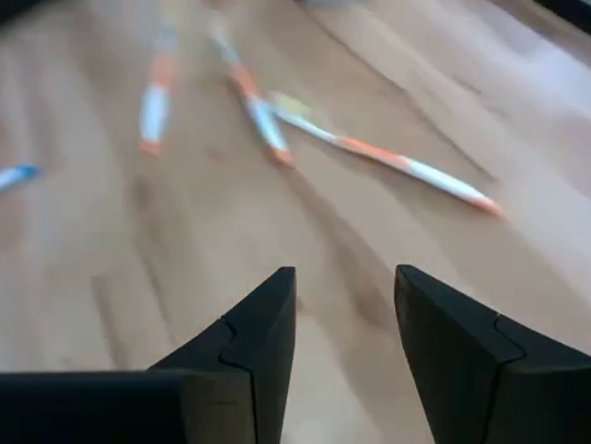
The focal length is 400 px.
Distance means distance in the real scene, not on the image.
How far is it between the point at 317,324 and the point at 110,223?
193 mm

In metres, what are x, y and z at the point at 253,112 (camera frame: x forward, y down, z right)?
(0.326, -0.088, -0.034)

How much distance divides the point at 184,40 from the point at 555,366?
43.3cm

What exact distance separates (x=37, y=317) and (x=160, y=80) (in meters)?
0.23

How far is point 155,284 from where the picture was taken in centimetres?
29.2

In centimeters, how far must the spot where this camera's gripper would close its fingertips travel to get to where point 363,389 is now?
14.0

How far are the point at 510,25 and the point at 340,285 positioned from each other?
0.796 ft

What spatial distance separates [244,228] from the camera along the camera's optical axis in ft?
0.95

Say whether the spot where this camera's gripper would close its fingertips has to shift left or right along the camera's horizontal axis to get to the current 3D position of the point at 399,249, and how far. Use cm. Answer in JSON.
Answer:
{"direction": "right", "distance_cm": 5.1}

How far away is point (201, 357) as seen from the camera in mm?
61

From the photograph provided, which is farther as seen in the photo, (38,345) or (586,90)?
(38,345)

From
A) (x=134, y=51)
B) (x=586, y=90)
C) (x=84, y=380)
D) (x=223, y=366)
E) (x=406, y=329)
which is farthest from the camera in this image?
(x=134, y=51)

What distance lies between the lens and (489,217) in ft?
0.81

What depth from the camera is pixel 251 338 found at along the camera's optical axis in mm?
67

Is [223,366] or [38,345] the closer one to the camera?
[223,366]

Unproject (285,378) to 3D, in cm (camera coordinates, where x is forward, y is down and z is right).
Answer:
(8.9, 3.4, -0.2)

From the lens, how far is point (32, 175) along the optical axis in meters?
0.38

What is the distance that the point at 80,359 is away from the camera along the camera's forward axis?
11.17 inches

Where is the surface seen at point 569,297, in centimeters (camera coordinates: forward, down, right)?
(21.5, 4.2, 15.2)

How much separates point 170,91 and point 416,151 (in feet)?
0.78

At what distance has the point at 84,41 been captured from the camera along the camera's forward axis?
459 millimetres

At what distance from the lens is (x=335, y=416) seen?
0.22 metres

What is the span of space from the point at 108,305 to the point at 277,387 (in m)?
0.26

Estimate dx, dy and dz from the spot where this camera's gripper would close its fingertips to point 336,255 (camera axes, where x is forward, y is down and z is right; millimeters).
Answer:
(153, 4, 12)

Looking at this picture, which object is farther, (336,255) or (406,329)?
(336,255)

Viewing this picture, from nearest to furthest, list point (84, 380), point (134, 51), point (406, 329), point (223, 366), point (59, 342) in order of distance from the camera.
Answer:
point (84, 380) < point (223, 366) < point (406, 329) < point (59, 342) < point (134, 51)

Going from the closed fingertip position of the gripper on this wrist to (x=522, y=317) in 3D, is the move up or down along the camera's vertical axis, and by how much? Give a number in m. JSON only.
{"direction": "down", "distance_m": 0.036}
